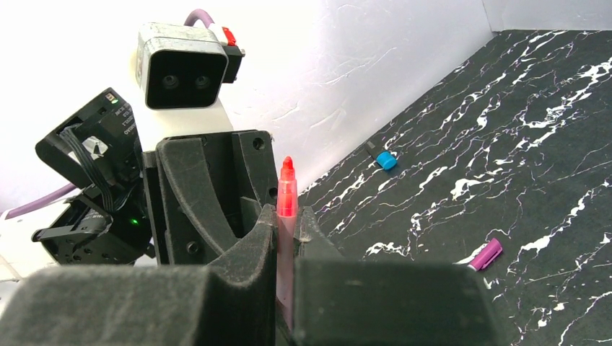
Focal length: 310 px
- Splitting the image down the middle and listing items per half, on which half's list, right or left, does the magenta cap at (491, 250) appear?
- right
- After a left-right flip of the image, is the magenta cap at (491, 250) to the right or left of the pink pen at (287, 183)?
- left
- If the photo is trimmed a little at a time from the top, which of the pink pen at (287, 183) or the magenta cap at (491, 250) gets cut off first?
- the pink pen
